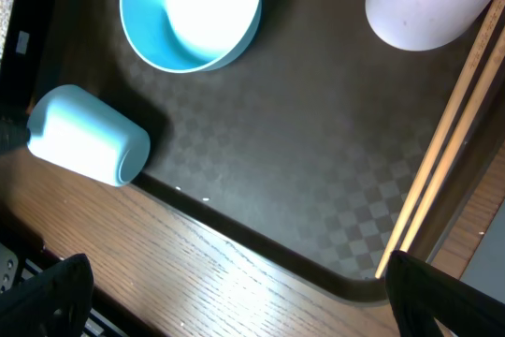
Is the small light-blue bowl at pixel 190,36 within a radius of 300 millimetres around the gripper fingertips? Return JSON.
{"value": true}
